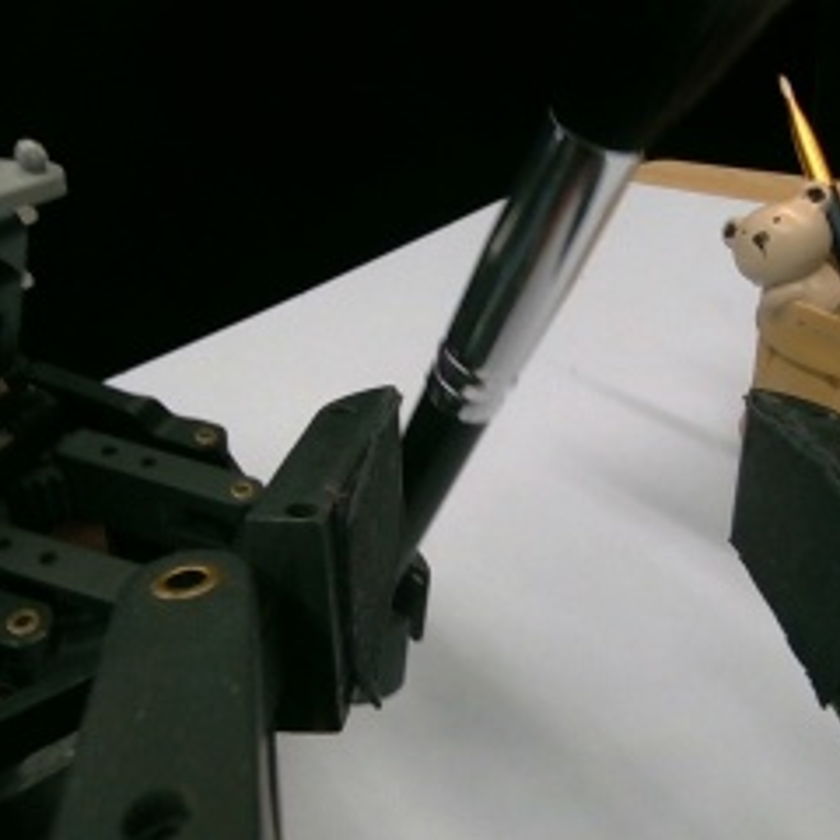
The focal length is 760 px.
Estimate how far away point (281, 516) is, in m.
0.072
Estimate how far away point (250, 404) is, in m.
0.402
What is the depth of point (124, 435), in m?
0.183
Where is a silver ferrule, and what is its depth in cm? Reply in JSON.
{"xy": [575, 176], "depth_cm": 8.2}
